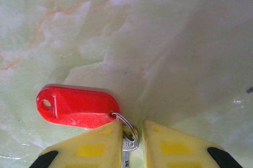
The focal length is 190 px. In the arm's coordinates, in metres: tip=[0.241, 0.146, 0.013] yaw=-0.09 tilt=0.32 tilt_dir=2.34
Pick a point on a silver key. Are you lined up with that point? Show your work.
Silver key: pixel (128, 146)
Where the gripper would land: (133, 127)
Offset right in the picture ≈ -0.003 m
Offset up in the picture ≈ -0.011 m
Picture right, in the arm's axes = (cos(yaw), sin(yaw)) = (cos(-0.09), sin(-0.09)) = (0.996, -0.090)
Picture up, in the arm's axes = (-sin(yaw), cos(yaw)) = (0.090, 0.996)
Move = offset right × picture right + offset up × picture up = -0.003 × (0.996, -0.090) + (-0.011) × (0.090, 0.996) = (-0.004, -0.011) m
Target = tip + move = (0.241, 0.146) + (-0.004, -0.011) = (0.237, 0.135) m
Length of the move = √((-0.004)² + (-0.011)²) = 0.012 m
Lined up (within 0.02 m)? 0.012 < 0.02, so yes
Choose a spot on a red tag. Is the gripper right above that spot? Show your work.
Red tag: pixel (77, 106)
Where the gripper would land: (133, 127)
Offset right in the picture ≈ -0.031 m
Offset up in the picture ≈ 0.009 m
Picture right, in the arm's axes = (cos(yaw), sin(yaw)) = (cos(-0.09), sin(-0.09)) = (0.996, -0.090)
Picture up, in the arm's axes = (-sin(yaw), cos(yaw)) = (0.090, 0.996)
Move = offset right × picture right + offset up × picture up = -0.031 × (0.996, -0.090) + 0.009 × (0.090, 0.996) = (-0.030, 0.012) m
Target = tip + move = (0.241, 0.146) + (-0.030, 0.012) = (0.211, 0.158) m
Length of the move = √((-0.030)² + 0.012²) = 0.032 m
Lined up (within 0.02 m)? 0.032 ≥ 0.02, so no
